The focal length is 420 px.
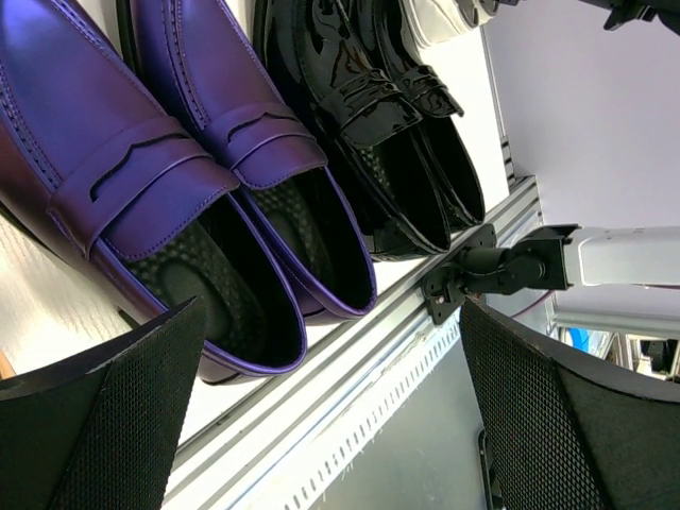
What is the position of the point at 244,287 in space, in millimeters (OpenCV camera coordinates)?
(-69, 22, 300)

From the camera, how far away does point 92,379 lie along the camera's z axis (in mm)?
81

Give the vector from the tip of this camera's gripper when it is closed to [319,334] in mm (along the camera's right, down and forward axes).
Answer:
(-18, 57, 260)

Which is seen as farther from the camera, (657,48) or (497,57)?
(497,57)

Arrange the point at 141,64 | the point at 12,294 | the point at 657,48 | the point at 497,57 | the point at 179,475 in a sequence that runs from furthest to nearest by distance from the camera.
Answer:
the point at 497,57
the point at 657,48
the point at 179,475
the point at 141,64
the point at 12,294

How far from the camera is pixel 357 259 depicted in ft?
1.06

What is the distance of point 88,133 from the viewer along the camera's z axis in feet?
0.69

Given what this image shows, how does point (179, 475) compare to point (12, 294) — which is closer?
point (12, 294)

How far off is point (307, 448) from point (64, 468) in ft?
1.17

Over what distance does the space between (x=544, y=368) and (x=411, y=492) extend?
0.50m

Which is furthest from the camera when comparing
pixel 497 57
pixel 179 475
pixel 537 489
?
pixel 497 57

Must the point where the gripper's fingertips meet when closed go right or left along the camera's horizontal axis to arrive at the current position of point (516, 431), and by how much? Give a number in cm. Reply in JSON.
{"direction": "right", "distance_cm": 4.7}

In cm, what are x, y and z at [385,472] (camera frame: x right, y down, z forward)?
(5.1, 24.7, 47.7)

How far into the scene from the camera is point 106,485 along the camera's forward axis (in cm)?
8.6

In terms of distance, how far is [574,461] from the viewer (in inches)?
3.11

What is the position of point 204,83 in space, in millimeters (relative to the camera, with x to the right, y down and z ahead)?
(-86, -110, 263)

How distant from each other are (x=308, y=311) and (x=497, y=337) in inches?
7.75

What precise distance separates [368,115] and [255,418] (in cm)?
27.3

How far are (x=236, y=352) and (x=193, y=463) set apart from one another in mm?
104

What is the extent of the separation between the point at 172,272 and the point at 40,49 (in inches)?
5.42

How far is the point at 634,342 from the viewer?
4.168ft

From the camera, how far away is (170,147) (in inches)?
8.65

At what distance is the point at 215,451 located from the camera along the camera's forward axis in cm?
33.2

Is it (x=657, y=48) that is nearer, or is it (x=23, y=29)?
(x=23, y=29)

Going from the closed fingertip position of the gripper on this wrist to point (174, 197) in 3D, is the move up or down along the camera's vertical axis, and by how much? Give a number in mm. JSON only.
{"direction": "up", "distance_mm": 49}

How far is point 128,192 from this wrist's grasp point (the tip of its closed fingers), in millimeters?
132

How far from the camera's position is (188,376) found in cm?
13.2
